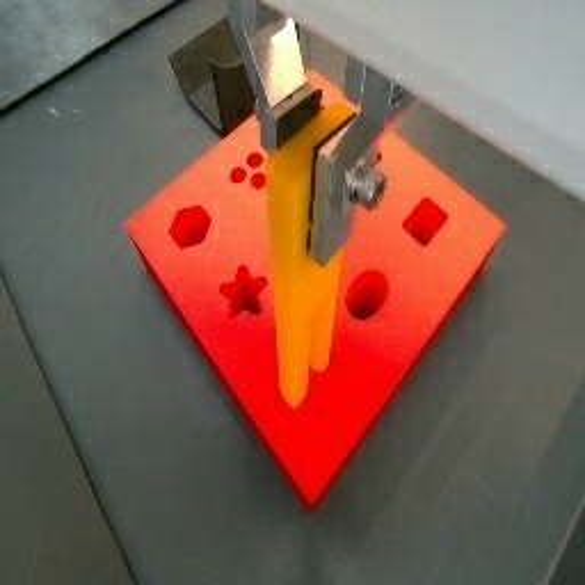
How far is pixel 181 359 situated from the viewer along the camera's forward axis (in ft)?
1.014

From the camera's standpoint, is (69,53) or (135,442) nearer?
(135,442)

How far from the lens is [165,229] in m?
0.303

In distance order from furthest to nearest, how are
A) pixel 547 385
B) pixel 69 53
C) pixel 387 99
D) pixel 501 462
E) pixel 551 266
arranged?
pixel 69 53
pixel 551 266
pixel 547 385
pixel 501 462
pixel 387 99

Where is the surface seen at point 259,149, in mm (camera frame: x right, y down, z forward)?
(-25, -102, 335)

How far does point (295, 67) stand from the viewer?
120 mm

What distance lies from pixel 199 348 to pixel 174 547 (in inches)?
4.46

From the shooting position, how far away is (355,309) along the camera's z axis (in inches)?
11.98

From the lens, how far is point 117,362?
31.0 centimetres

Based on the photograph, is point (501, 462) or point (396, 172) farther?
point (396, 172)

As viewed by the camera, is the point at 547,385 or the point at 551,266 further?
the point at 551,266

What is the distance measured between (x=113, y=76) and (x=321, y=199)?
466 millimetres

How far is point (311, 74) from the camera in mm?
377

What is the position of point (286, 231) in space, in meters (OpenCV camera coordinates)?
(0.000, -0.017, 0.132)

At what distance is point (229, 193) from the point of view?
1.035 ft

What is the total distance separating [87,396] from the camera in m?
0.299

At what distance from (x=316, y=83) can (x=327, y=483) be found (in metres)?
0.292

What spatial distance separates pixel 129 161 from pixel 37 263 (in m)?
0.125

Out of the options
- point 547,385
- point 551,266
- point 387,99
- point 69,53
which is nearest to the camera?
point 387,99

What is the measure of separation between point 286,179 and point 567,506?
0.281 m

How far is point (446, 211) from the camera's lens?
29.8 cm

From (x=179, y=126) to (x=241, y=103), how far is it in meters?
0.082

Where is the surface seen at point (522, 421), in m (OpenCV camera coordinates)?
(0.186, 0.075, 0.278)
